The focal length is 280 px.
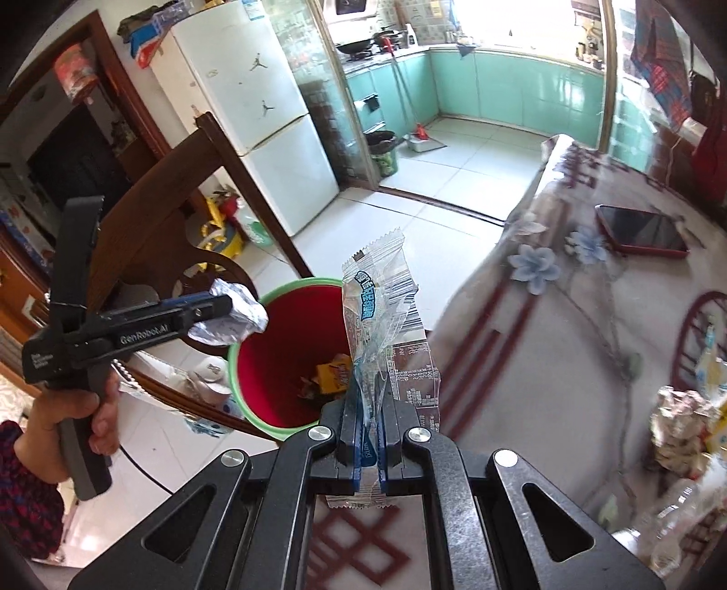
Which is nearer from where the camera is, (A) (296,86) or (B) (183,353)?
(A) (296,86)

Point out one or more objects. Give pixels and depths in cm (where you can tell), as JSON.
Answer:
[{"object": "crumpled paper", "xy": [677, 422]}, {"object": "white fridge", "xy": [259, 127], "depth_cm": 112.9}, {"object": "table", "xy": [568, 318], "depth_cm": 21.1}, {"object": "plastic bottle", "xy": [673, 513]}, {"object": "red phone", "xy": [641, 232]}, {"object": "paper ball", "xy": [232, 318], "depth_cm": 22.8}]

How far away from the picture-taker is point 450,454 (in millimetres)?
69

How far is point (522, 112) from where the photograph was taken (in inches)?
65.17

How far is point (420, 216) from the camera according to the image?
4.736 feet

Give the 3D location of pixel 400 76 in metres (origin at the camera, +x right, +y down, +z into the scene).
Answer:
(0.252, -1.606, 1.457)

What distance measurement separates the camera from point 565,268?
0.785ft

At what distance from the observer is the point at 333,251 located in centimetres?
146.5

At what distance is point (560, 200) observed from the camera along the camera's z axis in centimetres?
29.1

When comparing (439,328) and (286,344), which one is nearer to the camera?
(439,328)

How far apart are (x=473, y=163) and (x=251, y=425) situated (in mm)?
1924

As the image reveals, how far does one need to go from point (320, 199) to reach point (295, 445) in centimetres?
176.0

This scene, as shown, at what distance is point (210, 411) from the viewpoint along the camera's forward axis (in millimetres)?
429

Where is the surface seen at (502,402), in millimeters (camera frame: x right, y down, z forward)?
(109, 76, 193)

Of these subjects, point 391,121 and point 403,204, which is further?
point 391,121

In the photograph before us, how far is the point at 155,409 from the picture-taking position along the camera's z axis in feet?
4.017

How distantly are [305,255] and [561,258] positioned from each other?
139.9 cm

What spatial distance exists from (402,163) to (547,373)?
77.18 inches
